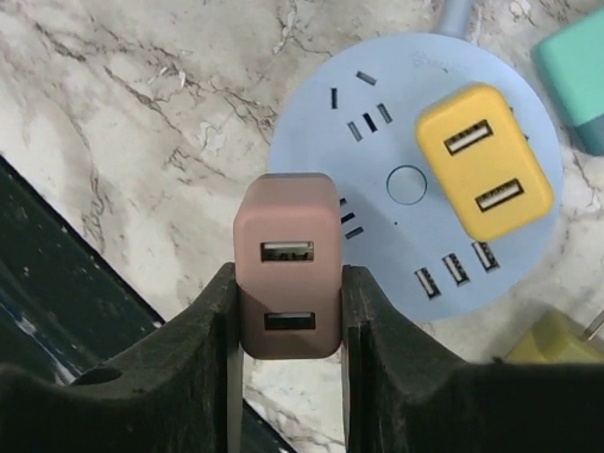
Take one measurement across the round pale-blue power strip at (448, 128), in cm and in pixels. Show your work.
Actual size ≈ 9.4 cm
Endpoints: (364, 41), (552, 236)
Size in pixels = √((552 - 364)² + (236 - 41)²) = 271 px
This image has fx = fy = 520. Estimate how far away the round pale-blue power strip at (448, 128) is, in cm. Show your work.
Depth = focal length · actual size / size in pixels = 520 · 9.4 / 271 = 18.0 cm
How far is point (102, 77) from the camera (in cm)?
23.9
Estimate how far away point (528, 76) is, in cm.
19.9
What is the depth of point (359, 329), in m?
0.095
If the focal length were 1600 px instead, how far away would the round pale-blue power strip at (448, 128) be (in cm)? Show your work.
Depth = focal length · actual size / size in pixels = 1600 · 9.4 / 271 = 55.5 cm
